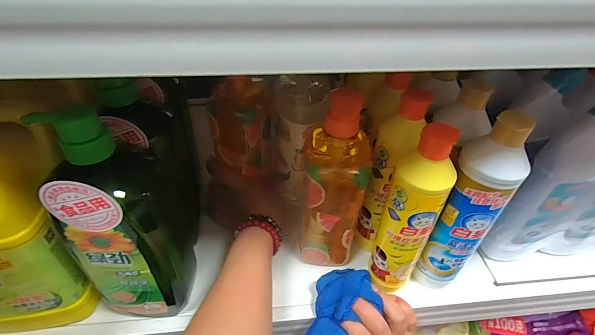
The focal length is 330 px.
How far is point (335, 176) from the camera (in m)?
0.349
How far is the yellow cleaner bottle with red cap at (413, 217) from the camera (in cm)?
34.6
